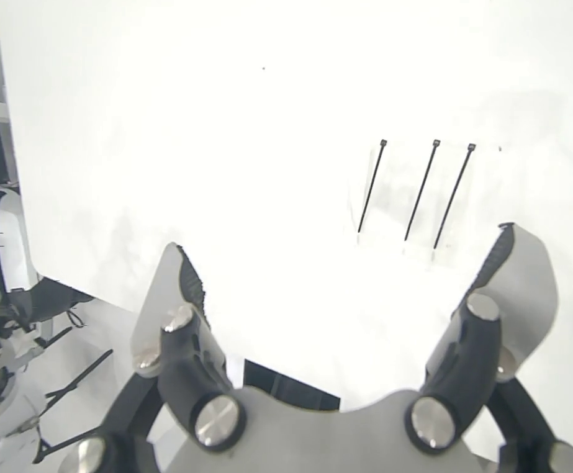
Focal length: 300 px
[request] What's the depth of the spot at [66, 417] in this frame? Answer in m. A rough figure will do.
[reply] Approximately 2.79 m
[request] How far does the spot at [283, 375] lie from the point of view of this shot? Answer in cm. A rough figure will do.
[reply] Approximately 38 cm
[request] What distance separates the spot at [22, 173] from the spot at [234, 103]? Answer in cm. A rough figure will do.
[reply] Approximately 52 cm
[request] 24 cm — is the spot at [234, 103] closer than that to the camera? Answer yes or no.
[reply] No
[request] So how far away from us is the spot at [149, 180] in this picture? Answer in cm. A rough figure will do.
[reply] Approximately 43 cm
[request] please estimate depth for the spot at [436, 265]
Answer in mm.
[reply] Approximately 239 mm
